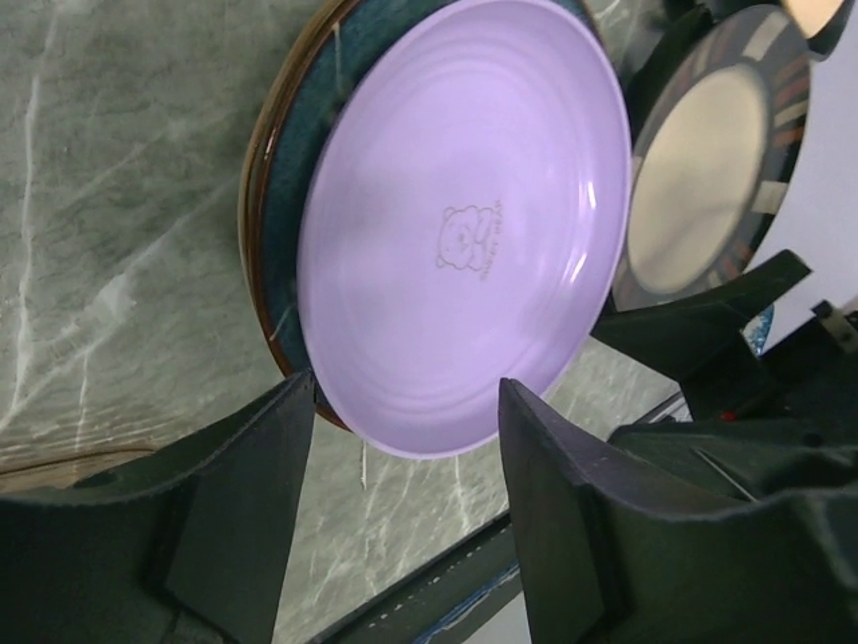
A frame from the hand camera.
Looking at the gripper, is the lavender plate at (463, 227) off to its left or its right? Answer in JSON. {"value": "right"}
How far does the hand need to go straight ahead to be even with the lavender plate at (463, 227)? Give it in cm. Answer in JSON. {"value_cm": 10.8}
